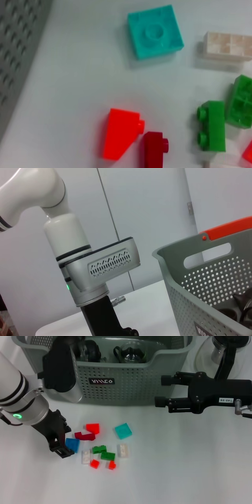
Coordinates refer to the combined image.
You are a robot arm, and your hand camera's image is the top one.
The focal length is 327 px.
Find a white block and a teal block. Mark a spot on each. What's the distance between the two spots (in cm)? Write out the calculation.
White block: pixel (230, 44), depth: about 21.9 cm
Teal block: pixel (155, 31), depth: about 22.5 cm
Offset in the image plane: about 4.9 cm
Depth offset = 22.5 - 21.9 = 0.6 cm
Straight-line distance = sqrt(offset in the image plane^2 + depth offset^2) = sqrt(4.9^2 + 0.6^2) = 4.9 cm
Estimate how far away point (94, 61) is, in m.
0.227
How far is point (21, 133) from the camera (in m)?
0.214
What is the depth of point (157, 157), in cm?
19.8
